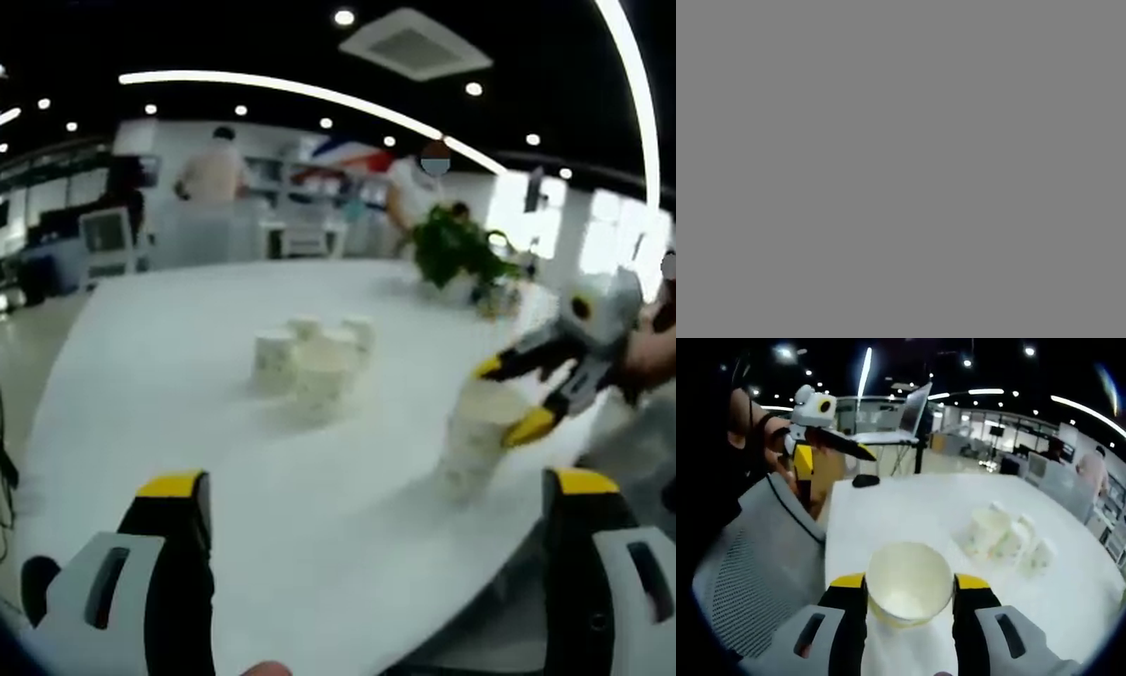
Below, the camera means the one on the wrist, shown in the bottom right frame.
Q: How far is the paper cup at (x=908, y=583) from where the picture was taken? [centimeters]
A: Approximately 9.8 cm
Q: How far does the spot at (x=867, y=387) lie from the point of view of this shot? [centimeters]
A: Approximately 409.7 cm
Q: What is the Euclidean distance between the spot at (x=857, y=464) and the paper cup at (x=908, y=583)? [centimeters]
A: Approximately 211.3 cm
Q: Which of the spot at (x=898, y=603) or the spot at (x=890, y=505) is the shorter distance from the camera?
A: The spot at (x=898, y=603)
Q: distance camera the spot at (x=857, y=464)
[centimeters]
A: Approximately 196.3 cm
